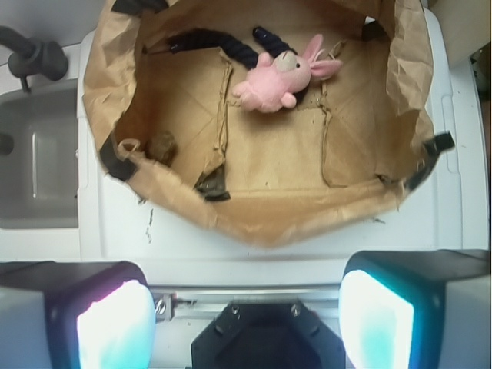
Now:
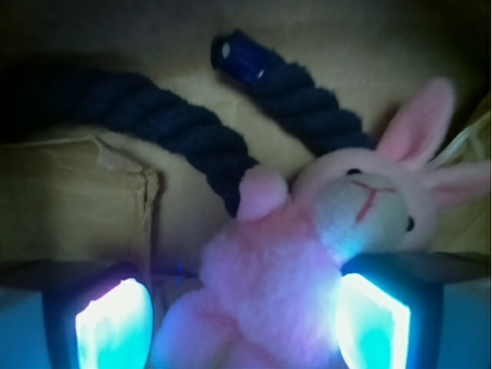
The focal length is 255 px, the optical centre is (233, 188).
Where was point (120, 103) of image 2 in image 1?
[226, 41]
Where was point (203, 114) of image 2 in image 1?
[248, 46]
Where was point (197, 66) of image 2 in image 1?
[248, 36]
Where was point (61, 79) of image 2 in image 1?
[212, 34]
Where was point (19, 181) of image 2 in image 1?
[190, 64]
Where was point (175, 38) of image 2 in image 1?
[243, 28]
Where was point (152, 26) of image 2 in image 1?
[237, 24]
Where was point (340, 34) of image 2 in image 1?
[292, 28]
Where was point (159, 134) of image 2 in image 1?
[235, 50]
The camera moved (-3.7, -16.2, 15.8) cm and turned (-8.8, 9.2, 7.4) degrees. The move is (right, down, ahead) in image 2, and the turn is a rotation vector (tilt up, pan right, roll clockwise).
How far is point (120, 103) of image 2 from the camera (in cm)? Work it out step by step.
Match in image 1: (226, 41)
Lens distortion: small
With the camera's turn undone = (226, 41) rotated by (8.8, -9.2, -7.4) degrees = (157, -16)
Shift in y = -16 - 103 = -119 px
Pixels from centre = -16 - 188 = -204 px
Depth = (focal length · move down - pixels from centre · move ahead) / shift = (255 · (-16.2) - (-204) · 15.8) / (-119) = (-4131 - (-3223.2)) / (-119) = -907.8 / (-119) = 7.6 cm
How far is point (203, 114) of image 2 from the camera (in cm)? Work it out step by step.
Match in image 1: (248, 46)
Lens distortion: small
With the camera's turn undone = (248, 46) rotated by (8.8, -9.2, -7.4) degrees = (183, -10)
Shift in y = -10 - 114 = -124 px
Pixels from centre = -10 - 188 = -198 px
Depth = (focal length · move down - pixels from centre · move ahead) / shift = (255 · (-16.2) - (-198) · 15.8) / (-124) = (-4131 - (-3128.4)) / (-124) = -1002.6 / (-124) = 8.1 cm
